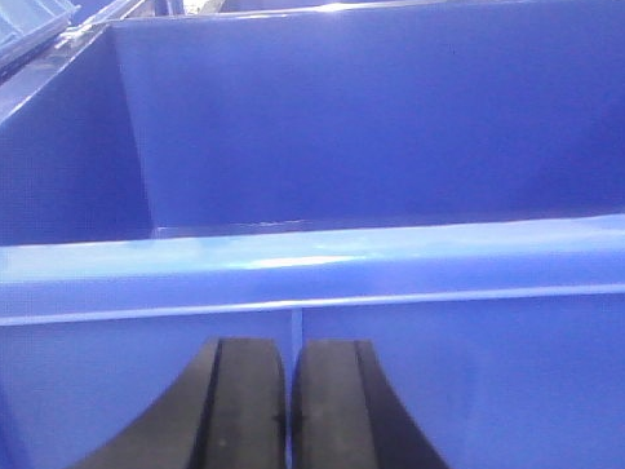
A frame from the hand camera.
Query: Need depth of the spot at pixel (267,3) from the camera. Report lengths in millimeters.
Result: Its depth is about 876 millimeters.
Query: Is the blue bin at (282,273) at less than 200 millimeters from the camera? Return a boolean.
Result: true
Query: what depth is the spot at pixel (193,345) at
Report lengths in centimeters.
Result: Close to 17.7 centimeters.
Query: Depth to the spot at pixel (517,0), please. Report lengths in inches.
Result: The camera is 18.2 inches from the spot at pixel (517,0).
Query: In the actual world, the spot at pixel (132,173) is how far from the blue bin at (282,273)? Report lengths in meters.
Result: approx 0.351 meters
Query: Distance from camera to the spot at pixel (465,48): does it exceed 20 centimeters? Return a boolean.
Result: true
